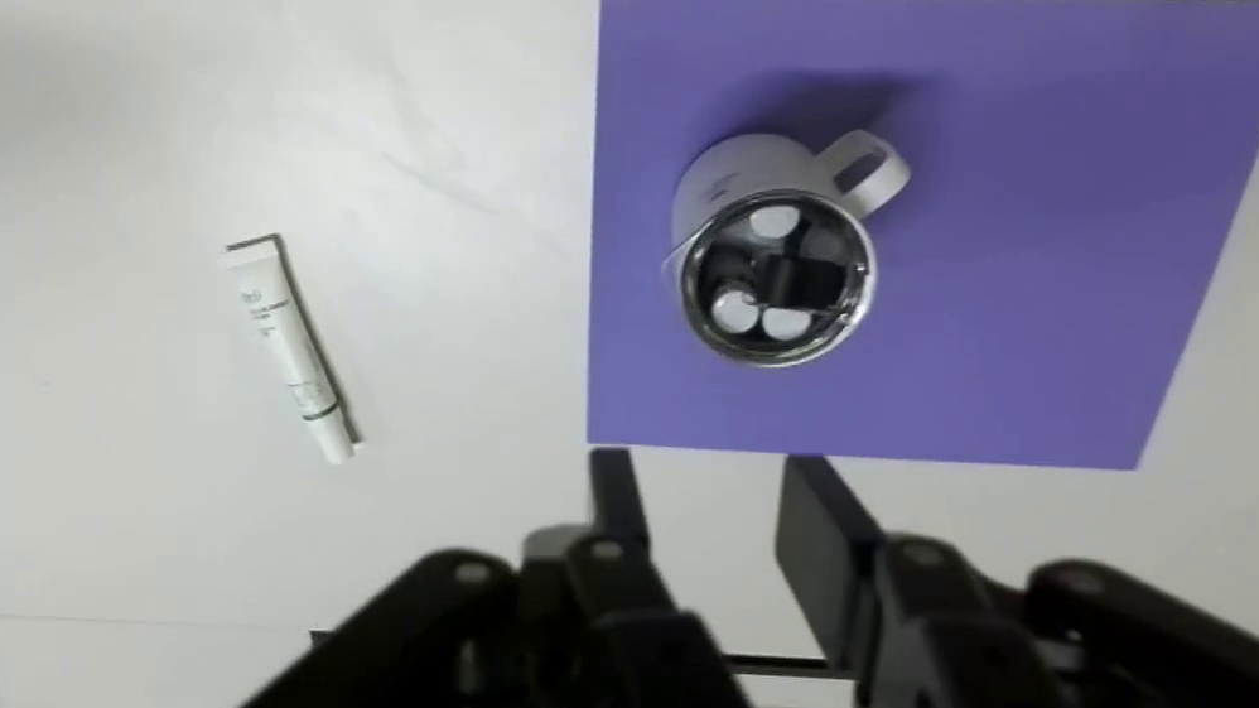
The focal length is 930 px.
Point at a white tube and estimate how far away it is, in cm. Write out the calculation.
Pixel: (288, 352)
Edge pixels: (249, 240), (344, 460)
Size in pixels = √((344 - 249)² + (460 - 240)²) = 240 px
Actual size ≈ 14.4 cm
Depth = focal length × actual size / size in pixels = 930 × 14.4 / 240 = 55.8 cm
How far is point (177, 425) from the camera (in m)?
0.60
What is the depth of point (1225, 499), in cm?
56.1
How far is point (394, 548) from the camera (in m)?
0.64
